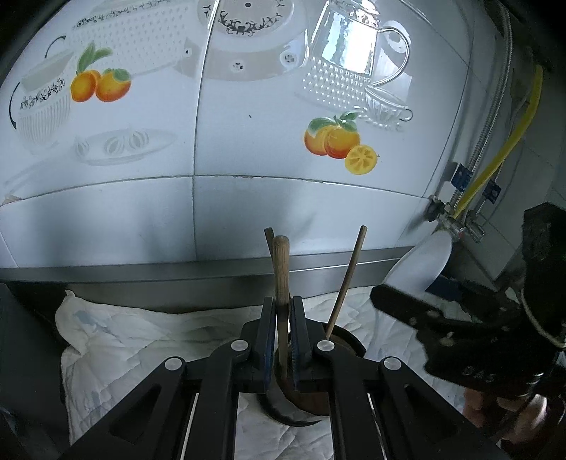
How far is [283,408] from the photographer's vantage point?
0.595 feet

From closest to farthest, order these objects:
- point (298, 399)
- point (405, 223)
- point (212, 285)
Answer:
1. point (298, 399)
2. point (212, 285)
3. point (405, 223)

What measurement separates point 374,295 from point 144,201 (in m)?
0.216

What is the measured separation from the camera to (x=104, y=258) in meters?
0.199

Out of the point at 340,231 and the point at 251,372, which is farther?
the point at 340,231

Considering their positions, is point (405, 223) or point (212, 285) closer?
point (212, 285)

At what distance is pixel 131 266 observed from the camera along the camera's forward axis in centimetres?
21.5

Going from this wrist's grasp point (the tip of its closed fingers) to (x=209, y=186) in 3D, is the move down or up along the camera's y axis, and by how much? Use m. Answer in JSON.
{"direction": "up", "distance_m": 0.091}

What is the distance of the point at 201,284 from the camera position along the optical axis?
0.788ft

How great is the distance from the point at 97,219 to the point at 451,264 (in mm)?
756

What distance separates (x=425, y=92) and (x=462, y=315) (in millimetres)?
490

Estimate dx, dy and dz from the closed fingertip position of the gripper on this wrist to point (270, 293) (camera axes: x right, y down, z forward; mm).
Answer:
(-17, 30, 155)

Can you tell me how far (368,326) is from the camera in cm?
35.4

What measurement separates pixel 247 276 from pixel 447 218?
1.115 ft

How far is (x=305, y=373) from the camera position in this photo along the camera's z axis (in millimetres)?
70

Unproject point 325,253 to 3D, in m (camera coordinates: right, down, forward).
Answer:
(0.061, 0.012, 0.308)

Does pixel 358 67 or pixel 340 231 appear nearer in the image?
pixel 358 67

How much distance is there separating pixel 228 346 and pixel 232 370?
0.50 inches

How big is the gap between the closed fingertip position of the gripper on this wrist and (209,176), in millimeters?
132

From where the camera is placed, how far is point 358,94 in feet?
0.548

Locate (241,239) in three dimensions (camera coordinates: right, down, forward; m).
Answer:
(-0.049, -0.007, 0.249)

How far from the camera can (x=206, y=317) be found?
267mm

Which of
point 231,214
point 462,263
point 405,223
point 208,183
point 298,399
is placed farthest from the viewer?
point 462,263

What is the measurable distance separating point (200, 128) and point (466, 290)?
0.268 meters

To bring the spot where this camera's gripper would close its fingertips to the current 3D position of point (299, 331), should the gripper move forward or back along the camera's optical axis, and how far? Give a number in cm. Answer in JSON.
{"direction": "back", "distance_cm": 4.1}

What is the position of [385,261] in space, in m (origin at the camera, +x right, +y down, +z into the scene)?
(0.170, 0.027, 0.334)

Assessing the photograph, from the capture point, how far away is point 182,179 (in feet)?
0.586
